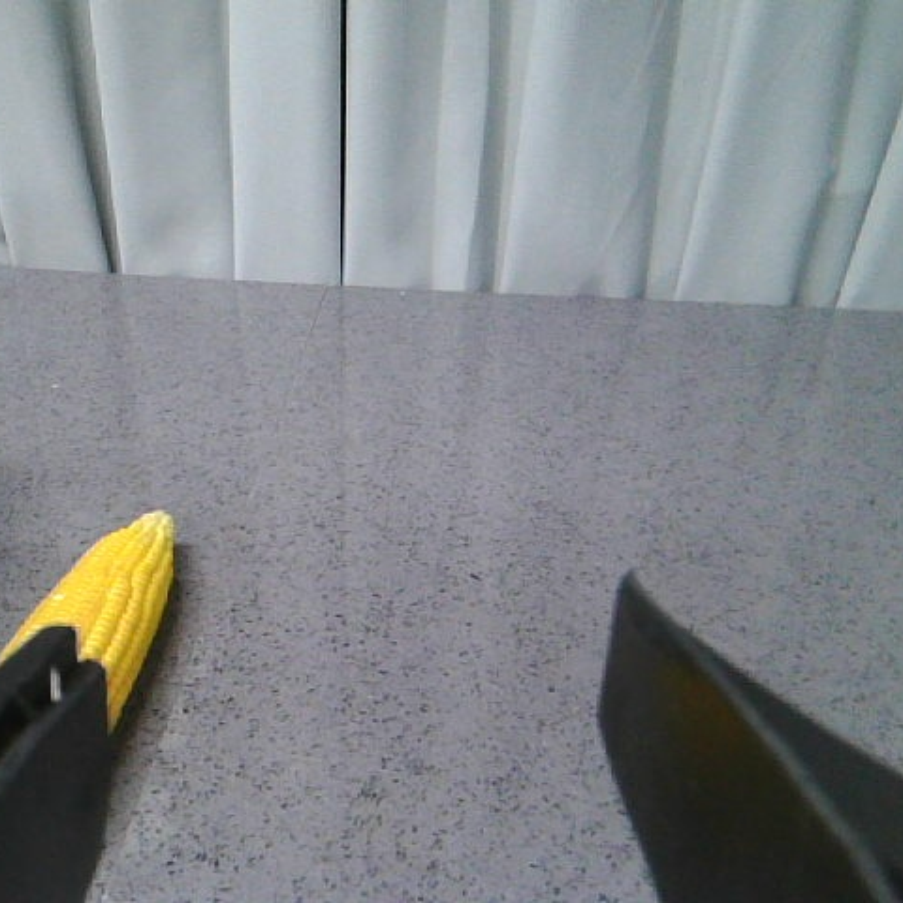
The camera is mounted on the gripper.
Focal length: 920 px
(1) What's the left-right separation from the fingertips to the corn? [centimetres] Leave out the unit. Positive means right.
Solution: -9.4
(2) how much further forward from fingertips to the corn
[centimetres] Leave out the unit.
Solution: 23.3
